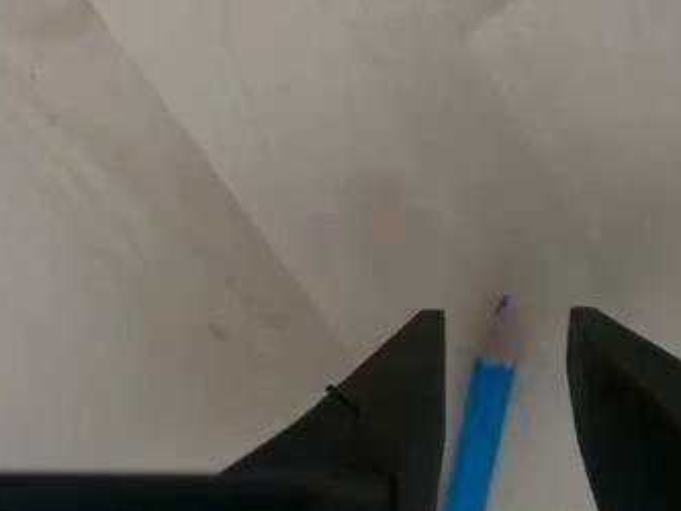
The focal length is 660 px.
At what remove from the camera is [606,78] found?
0.345 feet

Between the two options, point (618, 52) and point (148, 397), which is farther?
point (148, 397)

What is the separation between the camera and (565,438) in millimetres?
119

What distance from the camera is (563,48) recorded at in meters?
0.105

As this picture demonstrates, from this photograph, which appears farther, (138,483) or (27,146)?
(27,146)

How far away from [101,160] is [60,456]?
5.8 cm

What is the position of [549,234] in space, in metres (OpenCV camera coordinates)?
(0.037, -0.004, 0.112)

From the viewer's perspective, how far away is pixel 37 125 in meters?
0.123

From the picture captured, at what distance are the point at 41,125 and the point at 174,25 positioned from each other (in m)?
0.030

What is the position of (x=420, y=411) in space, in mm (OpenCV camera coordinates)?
(9, 17, 74)

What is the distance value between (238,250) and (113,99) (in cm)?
3.4

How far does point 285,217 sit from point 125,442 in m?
0.054

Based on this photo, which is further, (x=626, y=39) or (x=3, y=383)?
(x=3, y=383)

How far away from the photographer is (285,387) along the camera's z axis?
0.415 ft

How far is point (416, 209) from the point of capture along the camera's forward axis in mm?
115

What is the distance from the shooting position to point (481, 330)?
0.118m

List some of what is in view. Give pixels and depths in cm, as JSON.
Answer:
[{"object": "blue pen", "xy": [475, 462], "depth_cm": 12.0}]

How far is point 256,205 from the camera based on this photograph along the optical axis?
120 mm
